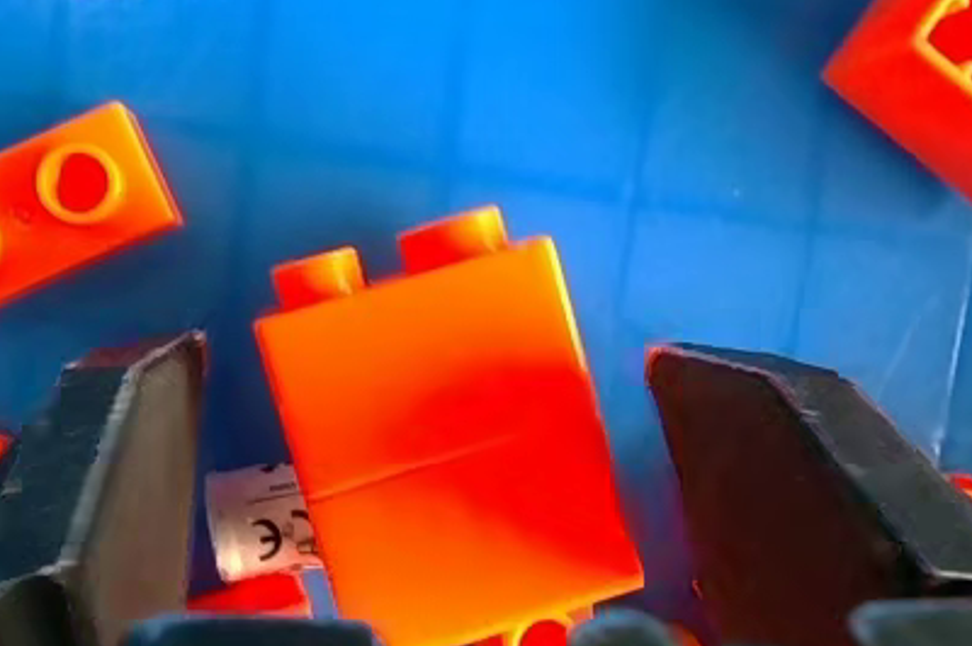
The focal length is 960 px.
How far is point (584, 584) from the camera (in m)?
0.10
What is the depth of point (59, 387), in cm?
9.3
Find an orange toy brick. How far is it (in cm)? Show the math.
Pixel: (71, 195)
Opposite edges: (2, 154), (55, 274)
Apparent size = √((55 − 2)² + (274 − 154)²) = 131 px
Real size ≈ 1.5 cm
Distance from the camera = focal length × real size / apparent size = 960 × 1.5 / 131 = 11.0 cm
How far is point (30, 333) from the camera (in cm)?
11.8
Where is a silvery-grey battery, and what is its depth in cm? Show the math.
Pixel: (261, 530)
Opposite edges: (251, 467), (269, 572)
Apparent size = √((269 − 251)² + (572 − 467)²) = 107 px
Real size ≈ 1.3 cm
Distance from the camera = focal length × real size / apparent size = 960 × 1.3 / 107 = 11.7 cm
